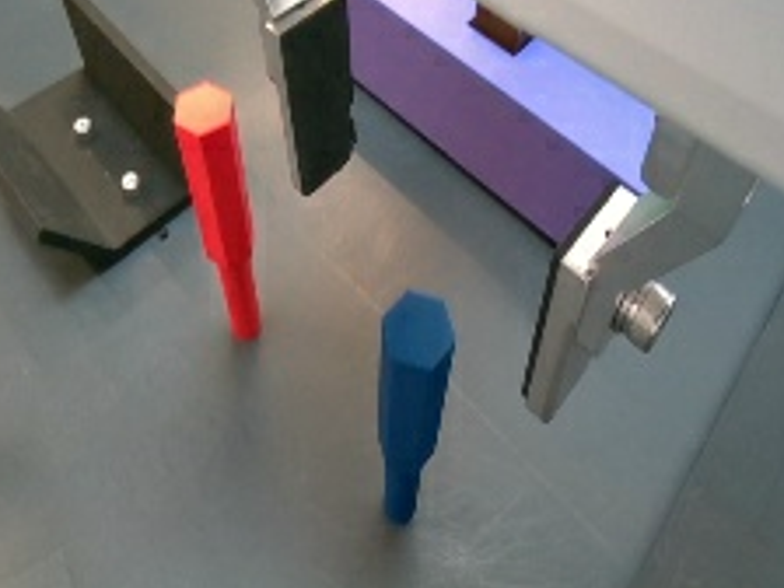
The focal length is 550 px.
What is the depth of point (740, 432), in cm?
24.9
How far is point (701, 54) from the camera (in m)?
0.063
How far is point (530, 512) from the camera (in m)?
0.248
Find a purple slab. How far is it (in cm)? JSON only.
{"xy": [540, 131], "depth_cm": 28.2}
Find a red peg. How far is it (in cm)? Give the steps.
Location: (204, 113)
Edge pixels: (196, 215), (245, 207)
Apparent size = √((245 − 196)² + (215 − 207)²) = 50 px
Physical size ≈ 1.9 cm
Distance from the camera = focal length × physical size / apparent size = 550 × 1.9 / 50 = 20.9 cm
